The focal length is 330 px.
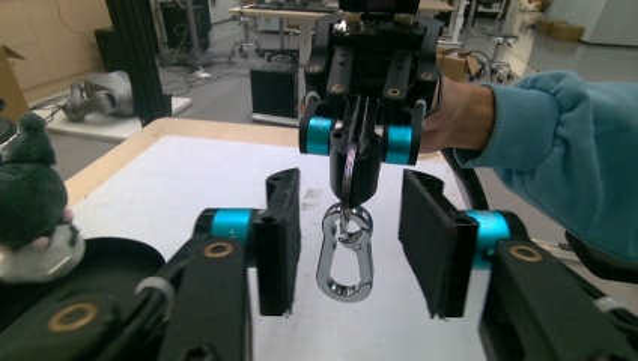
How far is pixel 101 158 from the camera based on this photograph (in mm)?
541

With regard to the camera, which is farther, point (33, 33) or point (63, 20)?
point (63, 20)

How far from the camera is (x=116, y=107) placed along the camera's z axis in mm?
2020

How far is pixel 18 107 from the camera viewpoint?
1.669 meters

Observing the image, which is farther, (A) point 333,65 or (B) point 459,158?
(B) point 459,158

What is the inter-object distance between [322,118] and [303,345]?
0.212 meters

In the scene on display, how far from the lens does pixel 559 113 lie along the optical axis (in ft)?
0.805

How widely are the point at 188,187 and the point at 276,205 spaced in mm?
415

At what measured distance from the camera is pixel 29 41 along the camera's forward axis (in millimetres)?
2267

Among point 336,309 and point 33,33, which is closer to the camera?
point 336,309

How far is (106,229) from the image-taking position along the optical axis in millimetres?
380

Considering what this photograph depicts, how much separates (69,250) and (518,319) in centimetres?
33.0

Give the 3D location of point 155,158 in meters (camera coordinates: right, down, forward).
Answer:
(-0.262, -0.035, 0.521)

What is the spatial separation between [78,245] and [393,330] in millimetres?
288

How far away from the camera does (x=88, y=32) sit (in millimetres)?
2673

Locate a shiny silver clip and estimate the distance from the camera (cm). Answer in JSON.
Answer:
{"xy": [345, 260], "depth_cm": 35.4}

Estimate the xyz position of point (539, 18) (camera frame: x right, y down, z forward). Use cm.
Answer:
(287.0, -211.2, 422.4)

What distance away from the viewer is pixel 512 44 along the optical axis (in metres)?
3.751
